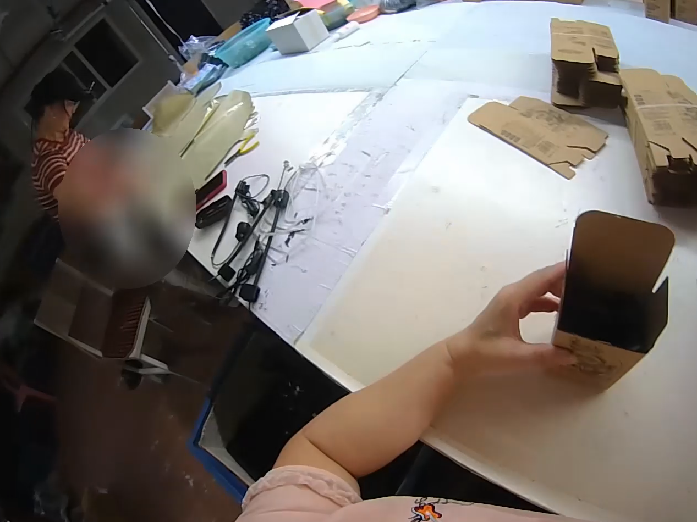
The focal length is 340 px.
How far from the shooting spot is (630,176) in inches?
13.32

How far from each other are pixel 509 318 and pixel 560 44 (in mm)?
503

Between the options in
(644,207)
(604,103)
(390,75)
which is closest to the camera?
(644,207)

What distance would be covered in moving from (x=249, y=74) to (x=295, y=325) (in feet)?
4.658

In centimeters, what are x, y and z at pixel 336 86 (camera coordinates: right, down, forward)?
(-4.2, -49.4, 87.2)

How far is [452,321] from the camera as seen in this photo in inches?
14.34

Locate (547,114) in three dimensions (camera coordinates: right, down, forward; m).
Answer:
(0.327, -0.247, 0.457)

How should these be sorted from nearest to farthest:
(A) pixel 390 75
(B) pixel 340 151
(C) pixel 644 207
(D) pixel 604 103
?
1. (C) pixel 644 207
2. (D) pixel 604 103
3. (B) pixel 340 151
4. (A) pixel 390 75

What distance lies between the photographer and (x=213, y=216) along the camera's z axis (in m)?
0.753

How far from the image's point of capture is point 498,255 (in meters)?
0.387

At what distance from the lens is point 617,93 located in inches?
14.83

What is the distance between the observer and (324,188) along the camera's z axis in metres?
0.609

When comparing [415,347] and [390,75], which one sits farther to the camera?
[390,75]

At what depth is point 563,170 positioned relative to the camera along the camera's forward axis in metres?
0.396

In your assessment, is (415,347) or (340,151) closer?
(415,347)

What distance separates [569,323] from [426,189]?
0.336 m

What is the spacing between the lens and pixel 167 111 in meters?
1.649

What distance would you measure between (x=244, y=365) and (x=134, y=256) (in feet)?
2.997

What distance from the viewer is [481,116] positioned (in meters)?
0.530

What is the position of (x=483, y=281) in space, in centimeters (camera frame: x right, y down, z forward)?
(15.9, 2.4, 37.9)

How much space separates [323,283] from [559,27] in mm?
663

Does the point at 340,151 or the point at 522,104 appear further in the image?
the point at 340,151

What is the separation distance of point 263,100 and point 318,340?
930mm
